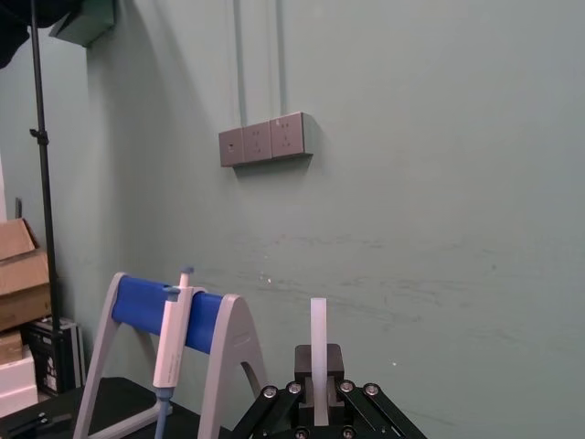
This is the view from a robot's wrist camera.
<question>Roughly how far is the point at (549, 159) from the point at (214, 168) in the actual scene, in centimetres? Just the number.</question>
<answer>74.6</answer>
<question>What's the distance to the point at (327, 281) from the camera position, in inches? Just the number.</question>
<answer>30.6</answer>
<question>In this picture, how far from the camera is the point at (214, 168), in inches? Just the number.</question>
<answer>38.3</answer>
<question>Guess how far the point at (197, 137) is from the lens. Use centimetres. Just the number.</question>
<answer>100.8</answer>
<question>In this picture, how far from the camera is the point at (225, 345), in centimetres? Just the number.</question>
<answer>40.7</answer>
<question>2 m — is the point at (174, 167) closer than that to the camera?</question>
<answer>Yes.</answer>
